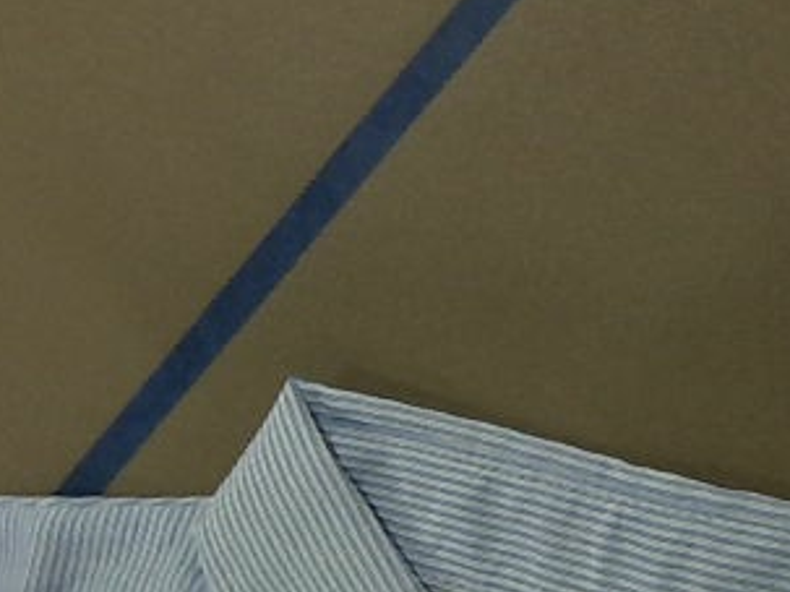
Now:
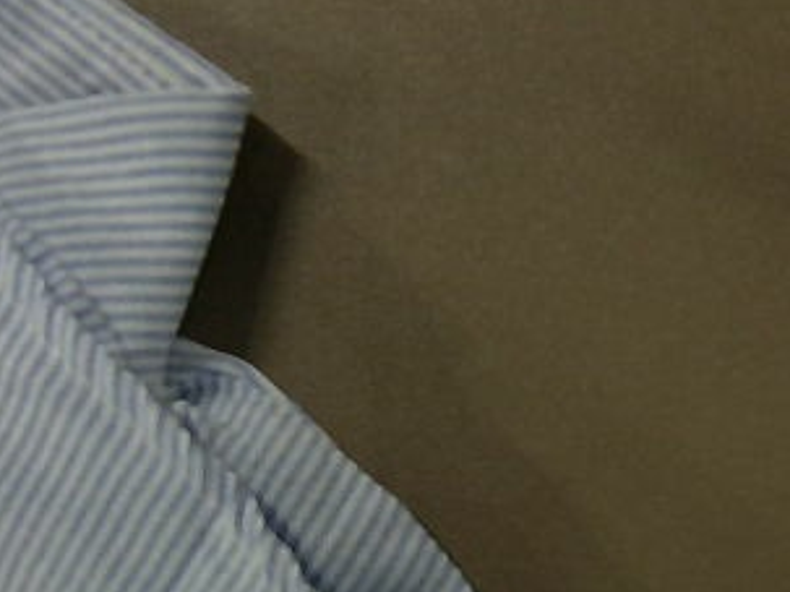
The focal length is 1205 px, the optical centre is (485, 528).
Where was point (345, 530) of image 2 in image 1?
out of view
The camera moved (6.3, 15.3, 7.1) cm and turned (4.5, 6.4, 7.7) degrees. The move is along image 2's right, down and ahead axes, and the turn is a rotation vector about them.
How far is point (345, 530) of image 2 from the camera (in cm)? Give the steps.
In image 1: out of view, so can't triangulate
Depth ≈ 17.6 cm
